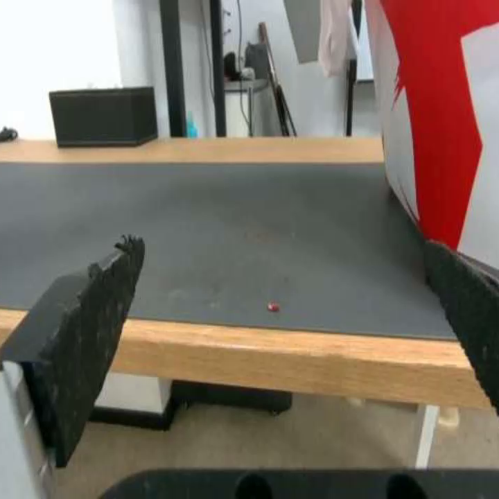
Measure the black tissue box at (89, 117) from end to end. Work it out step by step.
Physical size ≈ 22.8 cm
Edges: (54, 119), (156, 115)
Apparent size = sqrt((156 - 54)^2 + (119 - 115)^2) = 102 px
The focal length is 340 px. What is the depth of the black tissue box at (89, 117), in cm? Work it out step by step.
Distance from the camera = focal length * physical size / apparent size = 340 * 22.8 / 102 = 76.0 cm
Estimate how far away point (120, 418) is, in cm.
118.7
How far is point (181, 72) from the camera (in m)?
0.984
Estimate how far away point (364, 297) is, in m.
0.260
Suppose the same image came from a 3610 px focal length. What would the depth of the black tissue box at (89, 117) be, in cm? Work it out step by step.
Distance from the camera = focal length * physical size / apparent size = 3610 * 22.8 / 102 = 806.9 cm
